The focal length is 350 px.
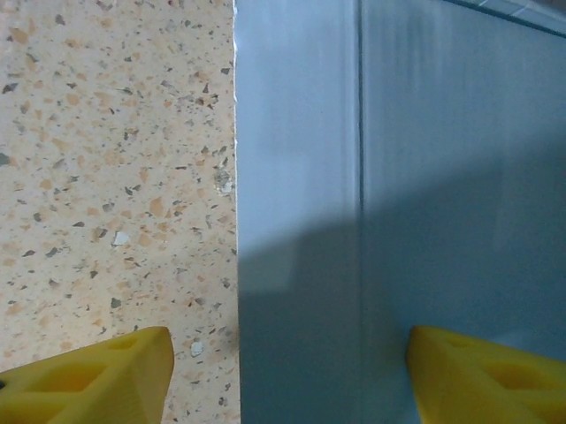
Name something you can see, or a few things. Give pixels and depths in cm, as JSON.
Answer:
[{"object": "cardboard", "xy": [398, 177], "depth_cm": 10.0}]

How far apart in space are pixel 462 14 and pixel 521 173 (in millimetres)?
56

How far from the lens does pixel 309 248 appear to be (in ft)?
0.29

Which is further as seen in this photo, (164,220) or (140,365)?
(164,220)

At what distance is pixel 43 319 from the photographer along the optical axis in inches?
3.71

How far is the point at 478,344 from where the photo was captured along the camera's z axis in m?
0.08

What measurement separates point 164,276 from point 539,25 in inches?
5.74

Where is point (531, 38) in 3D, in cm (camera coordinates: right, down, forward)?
(8.2, -5.9, 11.4)

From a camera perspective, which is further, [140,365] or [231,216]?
[231,216]

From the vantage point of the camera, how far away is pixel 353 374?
0.09 meters

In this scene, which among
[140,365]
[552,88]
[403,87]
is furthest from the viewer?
[552,88]

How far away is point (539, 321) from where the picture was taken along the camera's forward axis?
123 millimetres

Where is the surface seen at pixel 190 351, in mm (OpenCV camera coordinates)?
(-30, 43, 109)

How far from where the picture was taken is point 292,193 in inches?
3.31

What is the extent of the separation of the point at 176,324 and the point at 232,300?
1.9cm

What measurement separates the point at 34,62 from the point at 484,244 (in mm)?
143

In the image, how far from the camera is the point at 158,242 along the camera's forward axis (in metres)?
0.10

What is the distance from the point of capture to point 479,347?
2.94 inches
